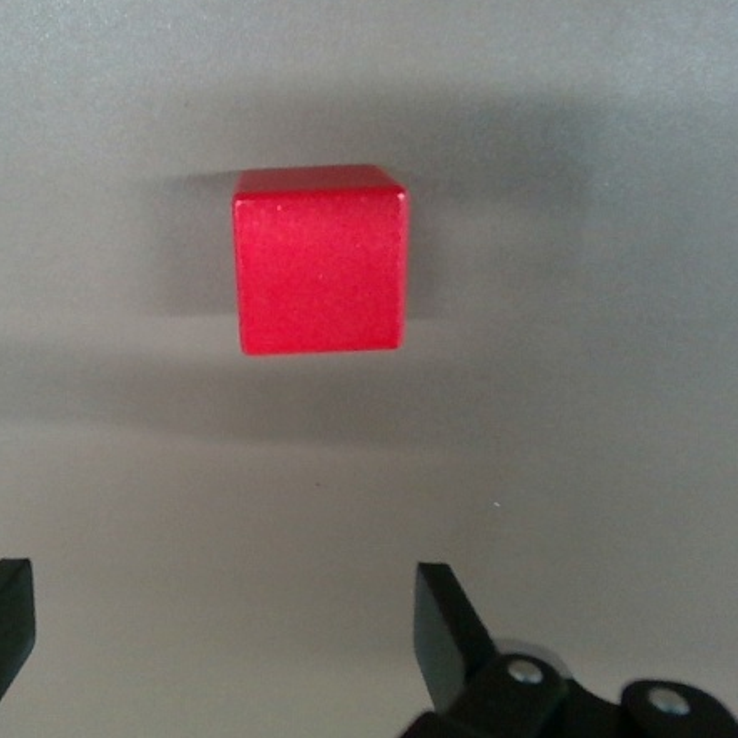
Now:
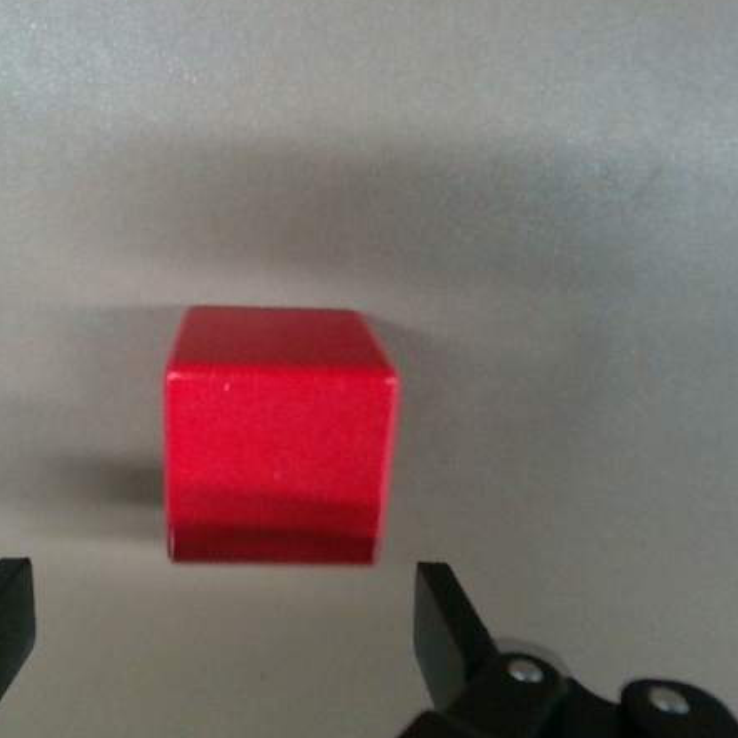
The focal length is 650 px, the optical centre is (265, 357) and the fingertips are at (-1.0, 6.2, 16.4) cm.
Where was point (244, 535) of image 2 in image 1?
[297, 326]
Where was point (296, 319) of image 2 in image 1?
[329, 170]
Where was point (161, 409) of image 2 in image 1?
[231, 234]
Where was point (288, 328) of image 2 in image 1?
[321, 175]
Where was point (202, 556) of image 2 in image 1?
[266, 349]
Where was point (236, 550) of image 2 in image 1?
[292, 339]
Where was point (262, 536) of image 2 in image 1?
[311, 327]
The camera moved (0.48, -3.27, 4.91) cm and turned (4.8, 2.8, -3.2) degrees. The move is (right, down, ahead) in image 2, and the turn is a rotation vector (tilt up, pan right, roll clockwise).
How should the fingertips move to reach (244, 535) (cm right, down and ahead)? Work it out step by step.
In image 1: (297, 326)
Lens distortion: small
With the camera's turn undone = (297, 326) rotated by (-4.8, -2.8, 3.2) degrees = (265, 381)
Parallax in y = 381 - 535 = -154 px
Pixels from centre = 381 - 357 = 24 px
Depth = (focal length * move down - pixels from centre * move ahead) / parallax = (650 * (-3.27) - 24 * 4.91) / (-154) = (-2125.5 - 117.84) / (-154) = -2243.34 / (-154) = 14.6 cm
Right of the camera = (x - centre x) * depth / focal length = (244 - 265) * 14.6 / 650 = -0.5 cm
Down from the camera = (y - centre y) * depth / focal length = (535 - 357) * 14.6 / 650 = 4.0 cm
From the fingertips = (right, down, depth) - fingertips = (-0.5, 4.0, 14.6) - (-1.0, 6.2, 16.4) = (0.5, -2.2, -1.8) cm
Would the fingertips close on that exact spot? no
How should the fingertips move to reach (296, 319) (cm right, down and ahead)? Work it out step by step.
In image 1: (329, 170)
Lens distortion: small
With the camera's turn undone = (329, 170) rotated by (-4.8, -2.8, 3.2) degrees = (305, 231)
Parallax in y = 231 - 319 = -88 px
Pixels from centre = 231 - 357 = -126 px
Depth = (focal length * move down - pixels from centre * move ahead) / parallax = (650 * (-3.27) - (-126) * 4.91) / (-88) = (-2125.5 - (-618.66)) / (-88) = -1506.84 / (-88) = 17.1 cm
Right of the camera = (x - centre x) * depth / focal length = (296 - 265) * 17.1 / 650 = 0.8 cm
Down from the camera = (y - centre y) * depth / focal length = (319 - 357) * 17.1 / 650 = -1.0 cm
From the fingertips = (right, down, depth) - fingertips = (0.8, -1.0, 17.1) - (-1.0, 6.2, 16.4) = (1.8, -7.2, 0.7) cm
Would the fingertips close on that exact spot? no
